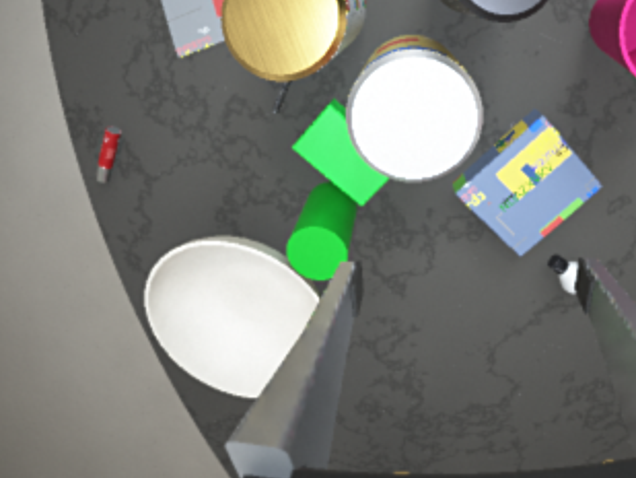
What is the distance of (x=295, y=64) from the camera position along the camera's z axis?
0.226 m

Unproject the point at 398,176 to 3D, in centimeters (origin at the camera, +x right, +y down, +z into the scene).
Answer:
(4.4, -3.4, 25.7)

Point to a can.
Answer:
(414, 110)

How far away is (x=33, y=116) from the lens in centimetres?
115.2

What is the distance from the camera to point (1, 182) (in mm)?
1281

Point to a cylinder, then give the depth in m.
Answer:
(322, 231), 0.317 m

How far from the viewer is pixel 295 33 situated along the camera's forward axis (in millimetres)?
218

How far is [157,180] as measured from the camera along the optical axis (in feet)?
1.352

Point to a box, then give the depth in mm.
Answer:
[525, 184], 332 mm

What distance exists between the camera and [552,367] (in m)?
0.447

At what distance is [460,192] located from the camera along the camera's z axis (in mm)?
345

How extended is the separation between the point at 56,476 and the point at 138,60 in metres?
2.653

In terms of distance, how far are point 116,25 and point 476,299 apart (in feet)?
1.298

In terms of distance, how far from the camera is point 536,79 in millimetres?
316

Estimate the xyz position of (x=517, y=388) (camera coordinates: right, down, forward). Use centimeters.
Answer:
(20.4, 16.6, 46.6)

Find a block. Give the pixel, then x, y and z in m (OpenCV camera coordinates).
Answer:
(338, 155), at (0.015, -0.061, 0.348)
